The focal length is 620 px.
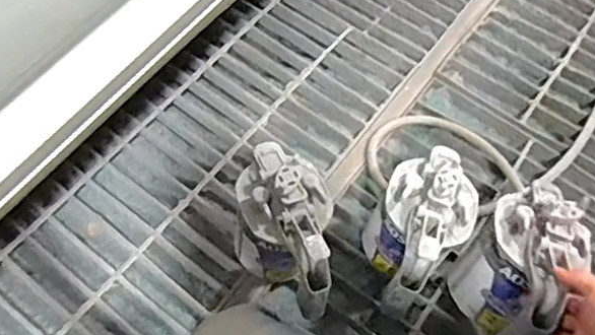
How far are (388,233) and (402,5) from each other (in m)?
0.53

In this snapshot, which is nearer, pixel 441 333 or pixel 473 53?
pixel 441 333

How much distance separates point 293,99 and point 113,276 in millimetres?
397

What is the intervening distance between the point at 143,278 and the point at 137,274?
1.0 cm

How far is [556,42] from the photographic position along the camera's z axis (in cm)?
113.6

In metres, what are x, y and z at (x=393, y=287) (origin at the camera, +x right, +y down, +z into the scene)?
(0.109, 0.139, 0.739)

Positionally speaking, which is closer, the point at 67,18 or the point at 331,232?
the point at 67,18

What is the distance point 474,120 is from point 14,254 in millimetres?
742

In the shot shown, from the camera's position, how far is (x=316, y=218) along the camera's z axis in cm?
72.3

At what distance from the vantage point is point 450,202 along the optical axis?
0.73 meters

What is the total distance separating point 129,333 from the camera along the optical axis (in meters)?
0.81

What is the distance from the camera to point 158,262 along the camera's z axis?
860 millimetres

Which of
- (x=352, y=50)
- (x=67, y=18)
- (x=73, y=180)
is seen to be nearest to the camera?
(x=67, y=18)

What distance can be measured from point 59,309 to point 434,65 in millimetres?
708

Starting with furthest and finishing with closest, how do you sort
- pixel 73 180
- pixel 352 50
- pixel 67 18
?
pixel 352 50 → pixel 73 180 → pixel 67 18

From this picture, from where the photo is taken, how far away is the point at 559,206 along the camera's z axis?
27.77 inches

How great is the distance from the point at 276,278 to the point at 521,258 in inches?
11.87

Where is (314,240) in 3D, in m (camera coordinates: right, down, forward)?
(0.017, 0.080, 0.693)

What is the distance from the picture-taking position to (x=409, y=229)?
741mm

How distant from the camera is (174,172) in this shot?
3.119 feet

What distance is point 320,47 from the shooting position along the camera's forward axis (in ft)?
3.50

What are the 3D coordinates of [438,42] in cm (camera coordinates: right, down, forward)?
(24.6, -22.2, 110.6)

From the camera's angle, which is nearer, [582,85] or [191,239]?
[191,239]
